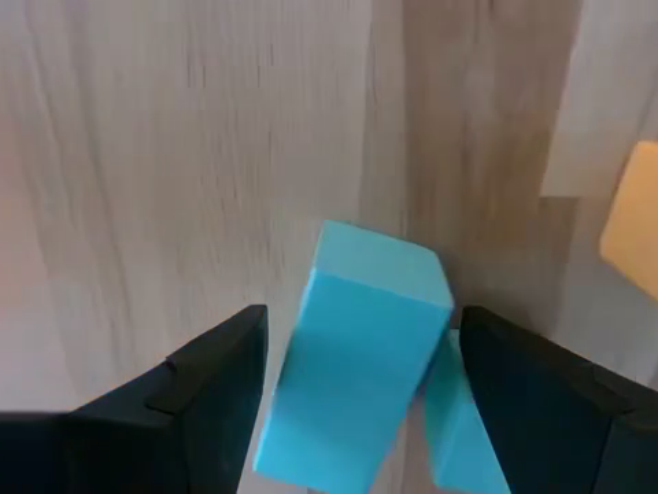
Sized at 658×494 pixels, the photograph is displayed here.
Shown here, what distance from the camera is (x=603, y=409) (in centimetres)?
6.1

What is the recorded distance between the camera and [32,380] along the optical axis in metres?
0.14

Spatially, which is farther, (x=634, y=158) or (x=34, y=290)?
(x=34, y=290)

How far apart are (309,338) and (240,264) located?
0.04 m

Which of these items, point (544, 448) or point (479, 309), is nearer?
point (544, 448)

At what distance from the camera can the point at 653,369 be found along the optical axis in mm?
126

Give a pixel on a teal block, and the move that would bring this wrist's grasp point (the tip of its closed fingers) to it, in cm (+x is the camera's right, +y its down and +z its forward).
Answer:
(363, 360), offset (-0.3, 0.4, -1.5)

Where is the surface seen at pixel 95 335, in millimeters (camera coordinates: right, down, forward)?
(-71, 27, 135)

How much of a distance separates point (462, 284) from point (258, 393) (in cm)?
6.1

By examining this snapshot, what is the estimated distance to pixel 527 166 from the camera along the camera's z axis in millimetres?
107

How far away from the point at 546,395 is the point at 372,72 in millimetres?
75

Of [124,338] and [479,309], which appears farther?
[124,338]

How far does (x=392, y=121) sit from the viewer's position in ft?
0.34

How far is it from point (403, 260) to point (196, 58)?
0.07 meters

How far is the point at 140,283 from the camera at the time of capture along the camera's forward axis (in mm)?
127

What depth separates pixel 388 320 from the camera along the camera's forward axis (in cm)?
9.0

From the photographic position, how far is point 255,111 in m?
0.11

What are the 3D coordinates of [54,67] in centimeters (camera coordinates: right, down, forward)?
(-6.5, -4.3, 10.5)
